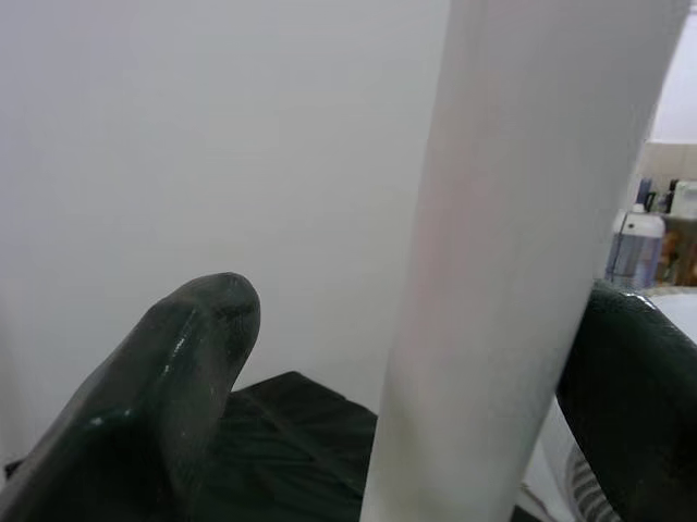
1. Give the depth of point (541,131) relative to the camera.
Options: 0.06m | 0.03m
0.06m
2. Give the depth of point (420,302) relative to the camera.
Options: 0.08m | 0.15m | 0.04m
0.08m
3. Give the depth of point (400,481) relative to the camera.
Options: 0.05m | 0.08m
0.08m
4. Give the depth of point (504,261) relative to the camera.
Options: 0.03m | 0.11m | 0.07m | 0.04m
0.07m
